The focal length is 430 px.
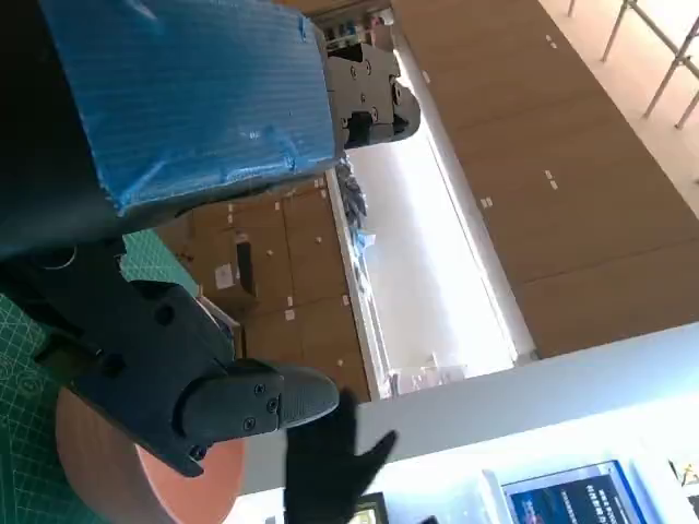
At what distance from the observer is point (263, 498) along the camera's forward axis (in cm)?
111.3

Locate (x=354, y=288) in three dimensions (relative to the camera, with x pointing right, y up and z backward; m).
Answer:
(0.028, -0.110, -1.957)

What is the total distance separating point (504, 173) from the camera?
6.605 ft

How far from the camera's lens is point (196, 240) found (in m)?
1.960

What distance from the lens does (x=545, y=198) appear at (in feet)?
6.217

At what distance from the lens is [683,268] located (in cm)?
160.7

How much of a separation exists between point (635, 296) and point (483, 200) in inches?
28.31

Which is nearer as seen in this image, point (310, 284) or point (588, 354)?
point (588, 354)

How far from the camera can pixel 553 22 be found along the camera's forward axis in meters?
2.482

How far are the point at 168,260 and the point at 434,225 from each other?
1.936 m

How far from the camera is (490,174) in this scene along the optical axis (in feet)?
6.645

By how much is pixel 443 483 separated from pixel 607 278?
1.054m

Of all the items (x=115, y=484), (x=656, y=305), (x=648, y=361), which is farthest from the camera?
(x=656, y=305)

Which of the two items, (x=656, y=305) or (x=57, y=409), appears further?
(x=656, y=305)

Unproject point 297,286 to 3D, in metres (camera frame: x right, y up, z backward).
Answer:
(-0.236, -0.102, -2.007)

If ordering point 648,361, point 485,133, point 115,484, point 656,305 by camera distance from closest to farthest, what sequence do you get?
point 115,484 < point 648,361 < point 656,305 < point 485,133

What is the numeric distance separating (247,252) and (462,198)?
1065mm

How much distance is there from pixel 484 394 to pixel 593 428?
0.260m

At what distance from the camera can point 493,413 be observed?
102.8cm

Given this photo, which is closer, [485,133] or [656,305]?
[656,305]

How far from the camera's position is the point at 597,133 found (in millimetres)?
2012

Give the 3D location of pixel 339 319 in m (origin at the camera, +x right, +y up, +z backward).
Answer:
(-0.040, -0.241, -1.897)

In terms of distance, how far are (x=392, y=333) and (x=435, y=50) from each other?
1.721 meters
